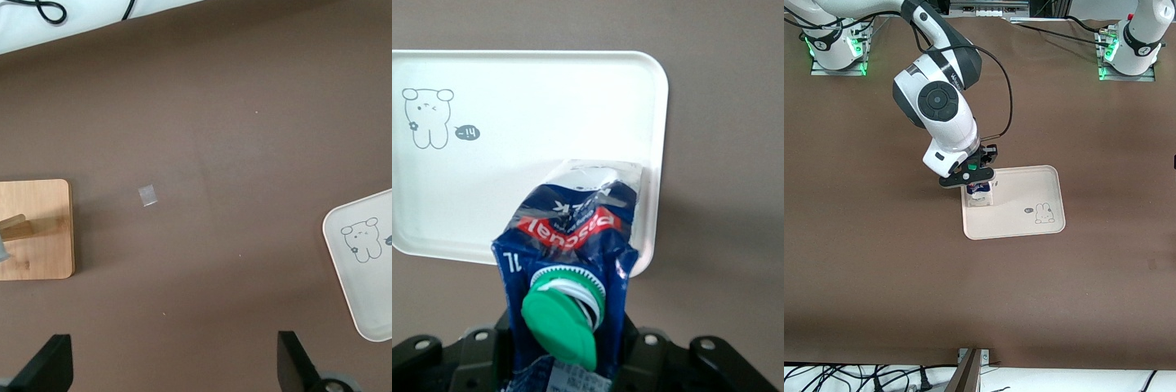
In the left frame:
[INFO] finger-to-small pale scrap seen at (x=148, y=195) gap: 41.2 cm
